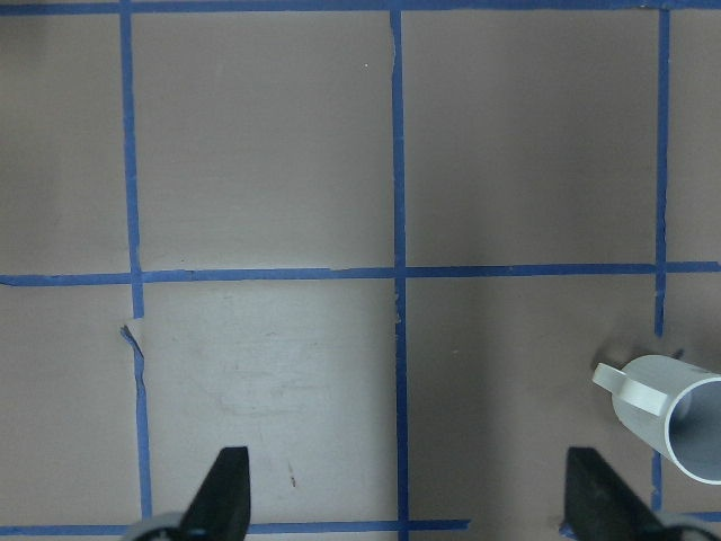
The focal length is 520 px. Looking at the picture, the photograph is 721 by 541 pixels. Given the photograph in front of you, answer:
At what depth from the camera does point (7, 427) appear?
48.1 centimetres

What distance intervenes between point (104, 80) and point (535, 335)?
0.453 metres

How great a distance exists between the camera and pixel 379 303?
48.0 centimetres

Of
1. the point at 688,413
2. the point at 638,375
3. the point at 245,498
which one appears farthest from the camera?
the point at 688,413

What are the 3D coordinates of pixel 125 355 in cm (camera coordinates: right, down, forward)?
(-21.8, 7.6, 47.9)

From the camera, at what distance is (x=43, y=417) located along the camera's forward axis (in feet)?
1.579

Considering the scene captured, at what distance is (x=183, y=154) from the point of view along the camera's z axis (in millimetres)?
469

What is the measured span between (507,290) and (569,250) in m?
0.067

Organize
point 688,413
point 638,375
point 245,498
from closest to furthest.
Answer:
1. point 245,498
2. point 638,375
3. point 688,413

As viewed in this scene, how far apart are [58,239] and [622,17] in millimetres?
547

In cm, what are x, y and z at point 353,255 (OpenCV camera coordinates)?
(-0.9, -1.6, 47.7)

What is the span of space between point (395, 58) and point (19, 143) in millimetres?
346

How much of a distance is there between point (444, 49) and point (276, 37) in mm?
150

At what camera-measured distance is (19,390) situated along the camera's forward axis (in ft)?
1.573

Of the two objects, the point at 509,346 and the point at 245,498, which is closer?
the point at 245,498

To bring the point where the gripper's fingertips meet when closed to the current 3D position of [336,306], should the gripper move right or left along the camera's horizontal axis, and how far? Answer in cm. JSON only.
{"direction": "left", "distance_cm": 3.7}

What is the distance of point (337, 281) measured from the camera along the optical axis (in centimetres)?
47.8

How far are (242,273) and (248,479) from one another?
0.342 m

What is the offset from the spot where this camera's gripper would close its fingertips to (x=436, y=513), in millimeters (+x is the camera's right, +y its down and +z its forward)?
(56, 169, 332)

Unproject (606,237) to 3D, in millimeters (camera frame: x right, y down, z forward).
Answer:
(223, -32, 479)

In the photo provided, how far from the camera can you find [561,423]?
489 millimetres

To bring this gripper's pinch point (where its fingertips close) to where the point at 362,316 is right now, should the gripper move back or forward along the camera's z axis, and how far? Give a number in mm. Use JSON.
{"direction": "forward", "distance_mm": 320}

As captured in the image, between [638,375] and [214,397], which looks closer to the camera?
[638,375]

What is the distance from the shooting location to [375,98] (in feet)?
1.538

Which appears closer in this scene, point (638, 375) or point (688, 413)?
point (638, 375)

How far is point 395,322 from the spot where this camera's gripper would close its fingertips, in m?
0.321

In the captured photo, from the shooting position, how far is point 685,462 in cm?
42.0
